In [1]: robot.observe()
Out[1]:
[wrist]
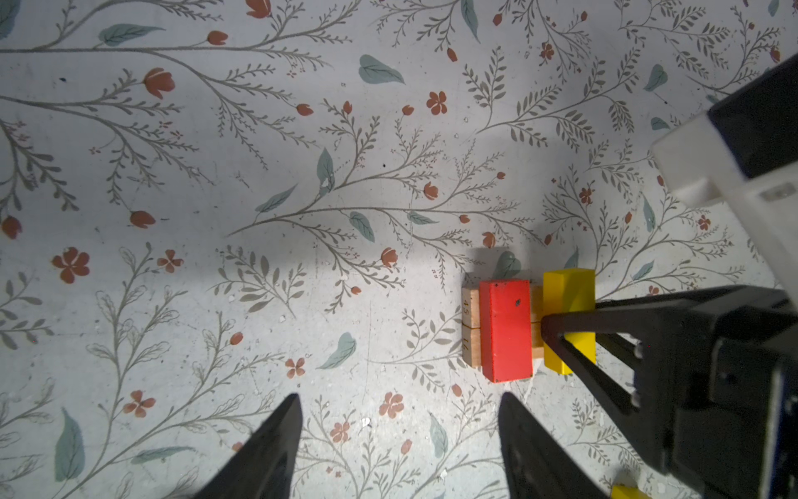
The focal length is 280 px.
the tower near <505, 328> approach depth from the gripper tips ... 0.077 metres.
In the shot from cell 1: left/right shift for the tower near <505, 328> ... 0.070 metres right.
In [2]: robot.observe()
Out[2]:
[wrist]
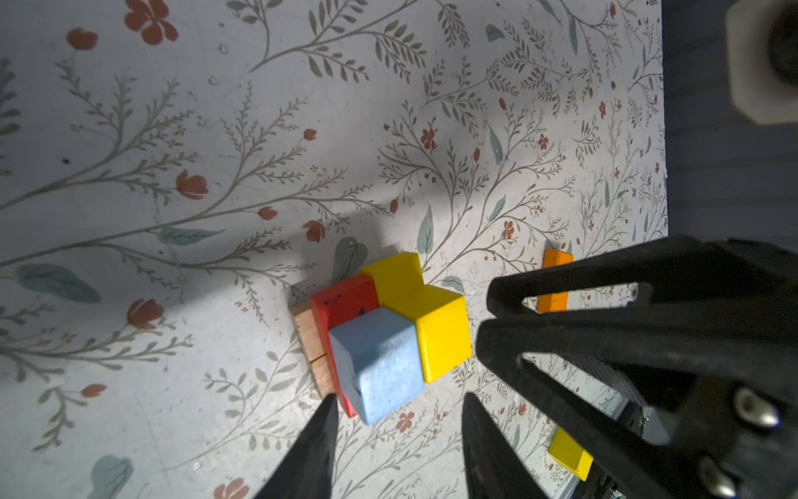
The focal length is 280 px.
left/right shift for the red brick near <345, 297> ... 0.024 metres left.
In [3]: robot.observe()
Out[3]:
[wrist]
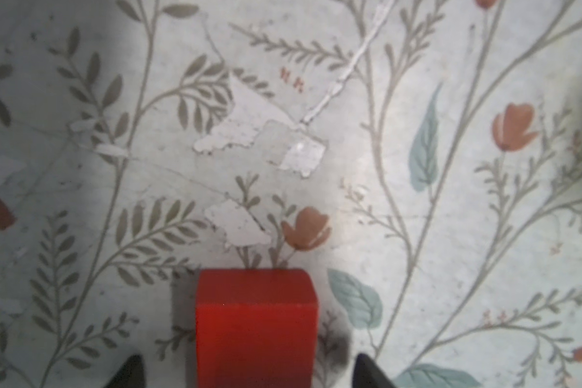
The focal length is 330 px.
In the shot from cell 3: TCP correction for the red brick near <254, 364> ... 0.002 metres right and 0.014 metres up.
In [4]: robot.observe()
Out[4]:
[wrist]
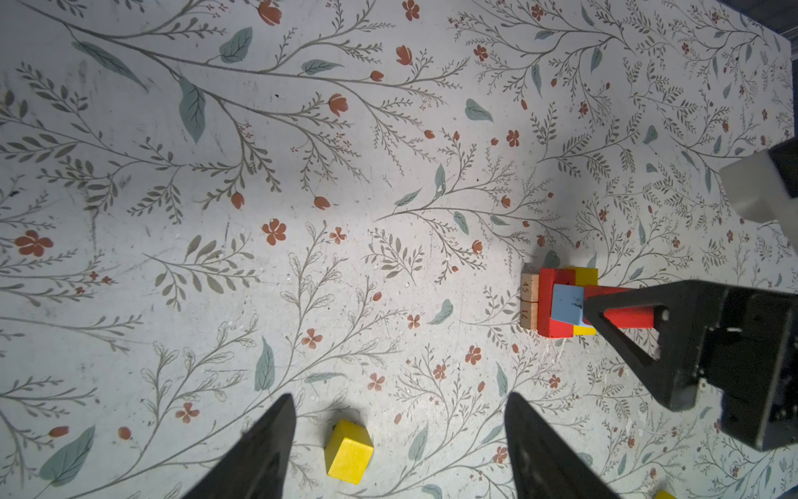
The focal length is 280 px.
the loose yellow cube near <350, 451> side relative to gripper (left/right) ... Left.
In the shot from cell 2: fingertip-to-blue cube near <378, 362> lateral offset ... 0.007 metres left.
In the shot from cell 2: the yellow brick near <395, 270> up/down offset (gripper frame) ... 0.012 metres up.
